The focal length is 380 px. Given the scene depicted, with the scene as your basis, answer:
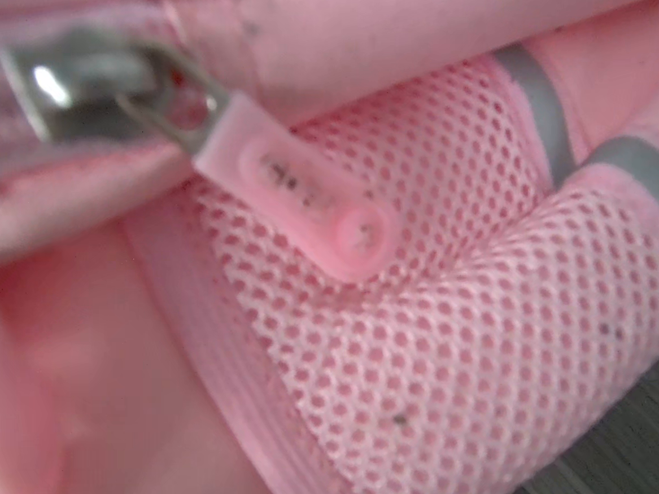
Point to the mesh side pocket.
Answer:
[422,355]

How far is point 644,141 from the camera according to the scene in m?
0.063

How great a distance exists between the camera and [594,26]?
0.072 metres

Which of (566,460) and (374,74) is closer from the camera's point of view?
(374,74)

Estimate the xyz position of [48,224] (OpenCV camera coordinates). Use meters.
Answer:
(-0.033, -0.002, 0.048)

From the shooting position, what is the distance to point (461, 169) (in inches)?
2.45

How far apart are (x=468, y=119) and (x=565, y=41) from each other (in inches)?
1.08

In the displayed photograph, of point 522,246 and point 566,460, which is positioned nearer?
point 522,246

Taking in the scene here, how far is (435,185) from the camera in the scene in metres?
0.061

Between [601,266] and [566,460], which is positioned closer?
[601,266]

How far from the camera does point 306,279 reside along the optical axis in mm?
55

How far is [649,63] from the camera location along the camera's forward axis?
0.071 m

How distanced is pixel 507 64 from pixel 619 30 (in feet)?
0.085

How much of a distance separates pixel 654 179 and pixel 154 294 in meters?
0.079

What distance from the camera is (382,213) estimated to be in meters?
0.055

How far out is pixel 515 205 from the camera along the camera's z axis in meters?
0.064

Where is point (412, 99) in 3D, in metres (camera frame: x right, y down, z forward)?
(0.013, -0.022, 0.062)

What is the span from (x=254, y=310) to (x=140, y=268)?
0.63 inches
